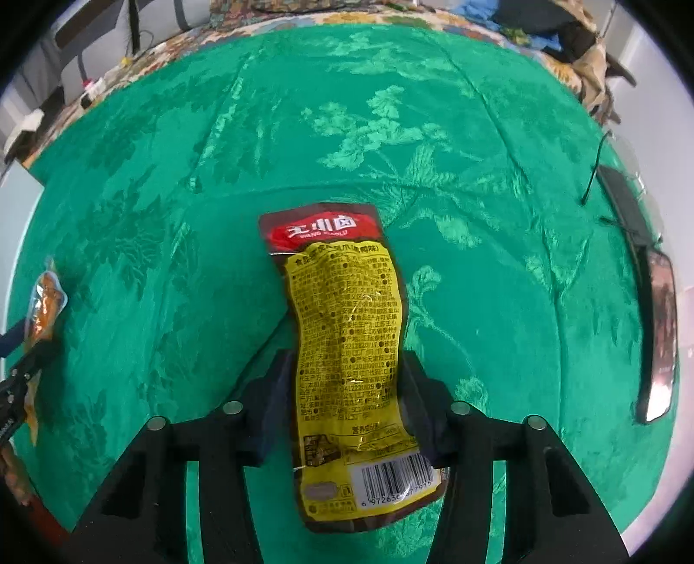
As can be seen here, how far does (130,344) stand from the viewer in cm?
13.1

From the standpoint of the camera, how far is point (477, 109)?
0.185 meters

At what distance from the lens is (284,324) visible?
0.436ft

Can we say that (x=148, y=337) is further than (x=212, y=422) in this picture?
Yes

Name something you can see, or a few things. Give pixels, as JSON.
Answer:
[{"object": "phone", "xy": [659, 333]}, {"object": "cable", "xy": [598, 160]}, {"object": "orange pack", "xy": [45, 303]}]

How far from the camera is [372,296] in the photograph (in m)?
0.117

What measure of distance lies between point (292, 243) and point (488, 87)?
0.279m

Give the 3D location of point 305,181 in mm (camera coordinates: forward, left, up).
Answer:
(159, 24, 67)

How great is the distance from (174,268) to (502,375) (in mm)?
202

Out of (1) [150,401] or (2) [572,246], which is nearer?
(1) [150,401]

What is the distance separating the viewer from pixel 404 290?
128 mm

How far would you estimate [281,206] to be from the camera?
0.154 m

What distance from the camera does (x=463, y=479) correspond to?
0.160 ft

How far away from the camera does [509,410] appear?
11.4 cm

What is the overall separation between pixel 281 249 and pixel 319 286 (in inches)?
1.16

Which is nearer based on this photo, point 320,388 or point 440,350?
point 320,388

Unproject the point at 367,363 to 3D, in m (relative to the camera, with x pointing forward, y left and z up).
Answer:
(0.108, -0.010, -0.031)

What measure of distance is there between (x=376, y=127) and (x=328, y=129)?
0.118 feet
